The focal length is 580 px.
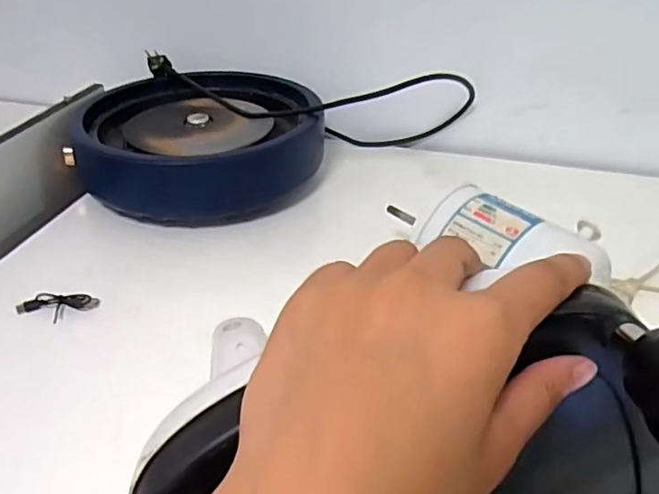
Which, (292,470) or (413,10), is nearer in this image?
(292,470)

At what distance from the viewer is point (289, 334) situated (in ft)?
0.628

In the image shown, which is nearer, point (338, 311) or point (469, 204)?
point (338, 311)

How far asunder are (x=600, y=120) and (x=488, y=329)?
2.114 ft

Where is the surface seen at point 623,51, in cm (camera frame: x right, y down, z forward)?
(32.2, -21.8, 70.1)

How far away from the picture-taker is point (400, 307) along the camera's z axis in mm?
179

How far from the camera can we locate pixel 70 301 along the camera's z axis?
1.659 feet

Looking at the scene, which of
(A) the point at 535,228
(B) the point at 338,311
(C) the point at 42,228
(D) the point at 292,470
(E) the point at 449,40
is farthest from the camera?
(E) the point at 449,40

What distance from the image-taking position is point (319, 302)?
7.56 inches

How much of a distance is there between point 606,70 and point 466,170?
0.184m

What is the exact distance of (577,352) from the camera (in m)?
0.223

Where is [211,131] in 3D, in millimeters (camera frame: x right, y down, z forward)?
(-140, -137, 678)

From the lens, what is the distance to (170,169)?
0.596 metres

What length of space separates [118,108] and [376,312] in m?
0.657

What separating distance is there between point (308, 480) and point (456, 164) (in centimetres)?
61.9

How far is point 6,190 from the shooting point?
0.648 meters

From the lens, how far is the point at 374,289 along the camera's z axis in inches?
7.38

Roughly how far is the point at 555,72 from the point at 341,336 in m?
0.648

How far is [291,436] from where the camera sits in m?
0.170

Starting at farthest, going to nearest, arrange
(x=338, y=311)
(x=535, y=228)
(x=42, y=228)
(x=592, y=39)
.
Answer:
1. (x=592, y=39)
2. (x=42, y=228)
3. (x=535, y=228)
4. (x=338, y=311)

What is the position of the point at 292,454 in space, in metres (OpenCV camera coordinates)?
(-0.011, 0.060, 0.166)

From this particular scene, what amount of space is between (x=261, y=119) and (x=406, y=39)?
0.927 feet

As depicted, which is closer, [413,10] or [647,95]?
[647,95]
